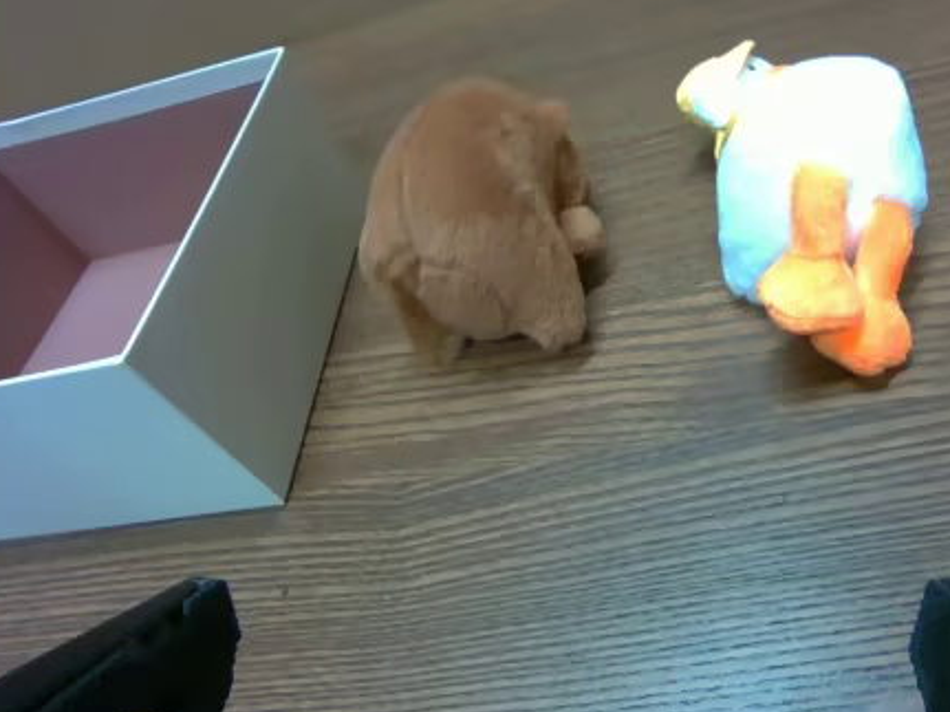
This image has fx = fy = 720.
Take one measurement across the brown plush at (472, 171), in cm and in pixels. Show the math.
Real span ≈ 10.2 cm
Opposite edges: (460, 80), (494, 338)
Span in pixels = sqrt((494 - 460)^2 + (338 - 80)^2) = 260 px
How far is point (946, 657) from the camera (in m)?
0.087
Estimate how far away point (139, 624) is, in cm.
7.7
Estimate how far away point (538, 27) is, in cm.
47.8
